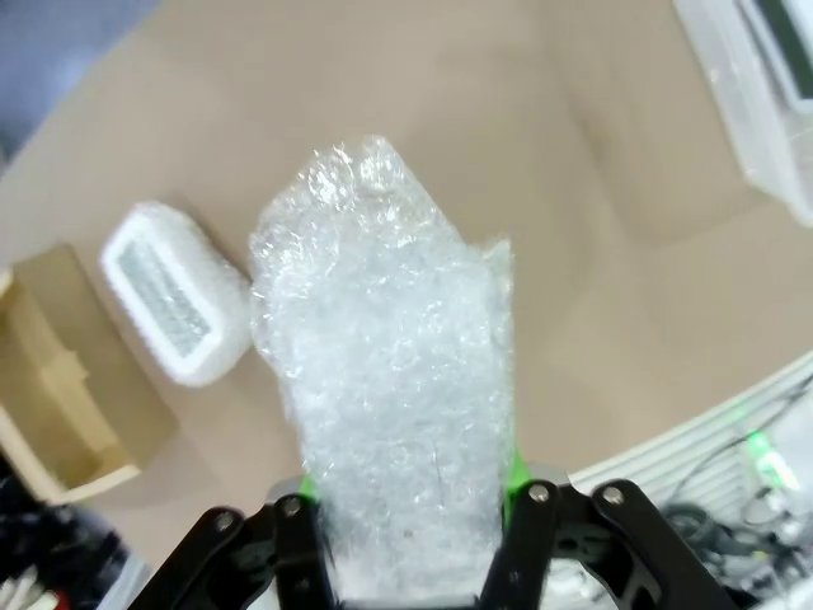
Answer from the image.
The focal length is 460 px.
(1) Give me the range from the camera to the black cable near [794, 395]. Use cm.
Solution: 52.1
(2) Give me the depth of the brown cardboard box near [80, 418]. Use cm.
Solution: 47.8
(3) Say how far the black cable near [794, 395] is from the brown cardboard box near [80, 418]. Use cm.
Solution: 101.3
